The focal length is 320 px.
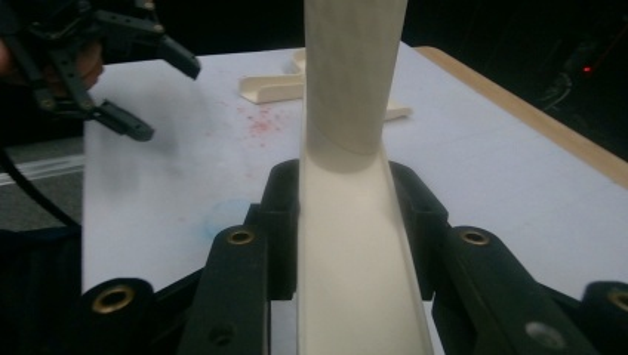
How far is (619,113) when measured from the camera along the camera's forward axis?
4.699 ft

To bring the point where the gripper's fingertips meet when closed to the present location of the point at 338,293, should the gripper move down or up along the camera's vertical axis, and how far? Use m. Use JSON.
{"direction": "down", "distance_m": 0.020}

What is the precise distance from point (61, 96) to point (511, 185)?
400mm

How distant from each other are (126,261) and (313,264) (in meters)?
0.196

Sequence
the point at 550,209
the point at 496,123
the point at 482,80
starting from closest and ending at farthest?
1. the point at 550,209
2. the point at 496,123
3. the point at 482,80

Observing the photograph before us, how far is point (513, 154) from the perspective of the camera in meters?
0.364

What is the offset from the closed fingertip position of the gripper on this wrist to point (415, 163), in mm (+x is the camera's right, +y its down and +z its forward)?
(96, -21, 220)

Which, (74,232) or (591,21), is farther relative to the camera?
(591,21)

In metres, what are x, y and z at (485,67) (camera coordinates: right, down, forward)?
(0.745, -0.479, 1.390)

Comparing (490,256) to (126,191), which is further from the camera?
(126,191)

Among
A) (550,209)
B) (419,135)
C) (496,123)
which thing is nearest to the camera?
(550,209)

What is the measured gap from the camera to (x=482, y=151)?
360mm

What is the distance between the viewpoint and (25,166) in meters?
1.123

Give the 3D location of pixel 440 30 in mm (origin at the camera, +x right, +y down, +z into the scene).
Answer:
(502, -581, 1263)

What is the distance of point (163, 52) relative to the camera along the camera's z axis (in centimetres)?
28.3

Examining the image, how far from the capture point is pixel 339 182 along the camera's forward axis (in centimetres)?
9.3

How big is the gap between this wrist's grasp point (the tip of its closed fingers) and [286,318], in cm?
12.7

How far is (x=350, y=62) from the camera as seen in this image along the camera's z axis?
0.075 metres

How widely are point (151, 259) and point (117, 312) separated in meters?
0.190

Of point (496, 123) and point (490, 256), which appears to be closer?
point (490, 256)

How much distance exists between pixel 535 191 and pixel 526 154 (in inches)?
2.53

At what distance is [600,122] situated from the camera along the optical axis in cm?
151.6

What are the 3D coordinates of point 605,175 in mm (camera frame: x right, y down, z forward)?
(324, -2, 355)

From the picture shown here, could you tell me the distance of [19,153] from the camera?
45.87 inches

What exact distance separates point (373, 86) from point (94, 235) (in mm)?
241

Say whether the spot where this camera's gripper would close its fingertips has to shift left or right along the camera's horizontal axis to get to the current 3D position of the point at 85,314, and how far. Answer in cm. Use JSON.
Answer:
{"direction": "left", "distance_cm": 4.8}
